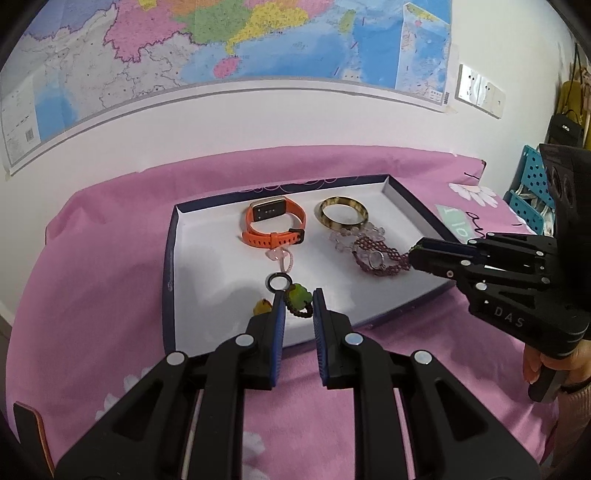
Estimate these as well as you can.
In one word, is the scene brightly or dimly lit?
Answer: Brightly
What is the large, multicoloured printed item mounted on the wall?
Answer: A map
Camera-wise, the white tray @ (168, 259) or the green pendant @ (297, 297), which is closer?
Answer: The green pendant.
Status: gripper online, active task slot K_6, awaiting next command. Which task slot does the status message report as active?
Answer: K_6
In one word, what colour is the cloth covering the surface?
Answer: Pink
